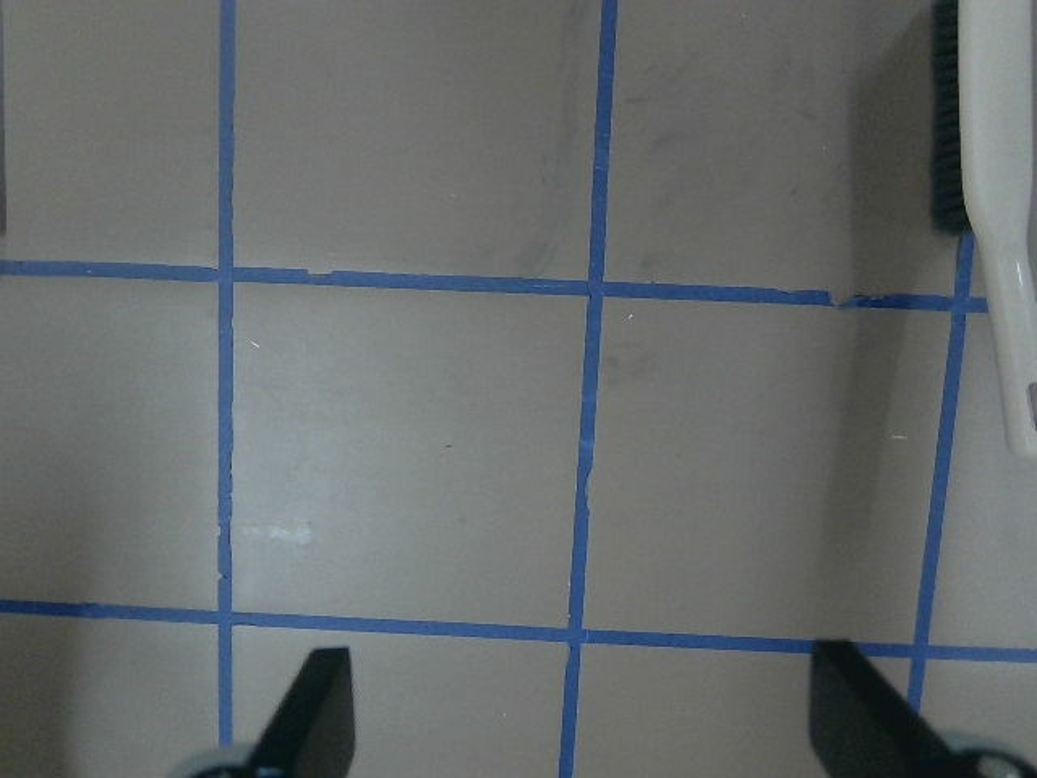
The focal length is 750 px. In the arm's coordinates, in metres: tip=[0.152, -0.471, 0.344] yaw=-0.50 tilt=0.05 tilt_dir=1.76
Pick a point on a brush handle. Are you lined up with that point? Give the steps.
Brush handle: pixel (995, 36)
Going straight down, the gripper lands at: (557, 445)
Offset right in the image: about 0.247 m
Offset up in the image: about 0.239 m
Image right, in the arm's axes = (cos(yaw), sin(yaw)) = (cos(-0.50), sin(-0.50)) = (0.878, -0.479)
Image up, in the arm's axes = (-sin(yaw), cos(yaw)) = (0.479, 0.878)
Move = offset right * image right + offset up * image up = 0.247 * (0.878, -0.479) + 0.239 * (0.479, 0.878) = (0.331, 0.092) m
New position = tip + move = (0.152, -0.471) + (0.331, 0.092) = (0.483, -0.379) m
Distance to move = sqrt(0.331^2 + 0.092^2) = 0.344 m
Lined up (within 0.02 m)? 0.344 >= 0.02, so no
